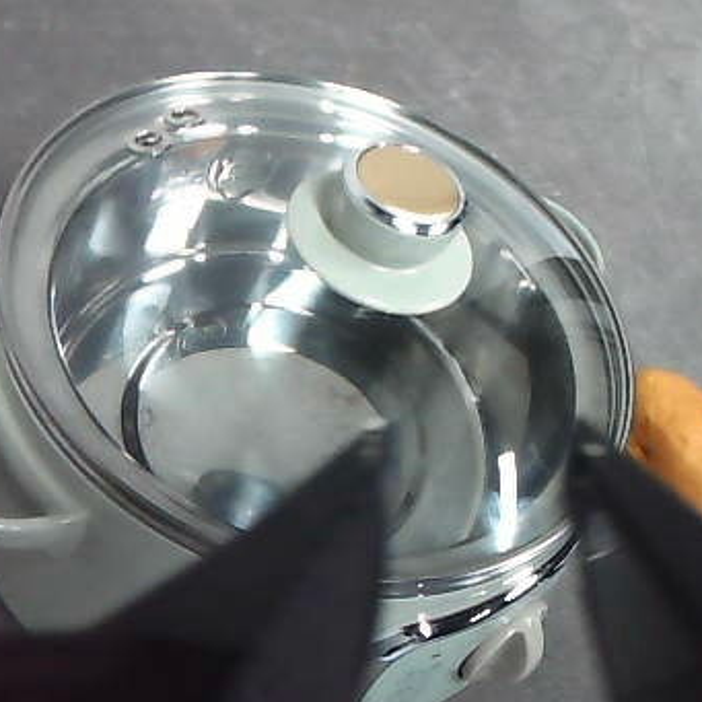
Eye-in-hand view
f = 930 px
Prompt: What's the left-right separation from the fingertips to the lid near (252, 270) (cm)? Round it. Spell it out.
Response: left by eleven centimetres

Prompt: Current distance from fingertips to the orange-brown oval potato near (674, 416) (cm)? Round it. Spell it out.
Response: thirty-six centimetres

Prompt: If the hand keeps moving straight where it points, how far until the fingertips are level with the lid near (252, 270) (cm)? Round it. Spell it out.
Response: twenty-nine centimetres

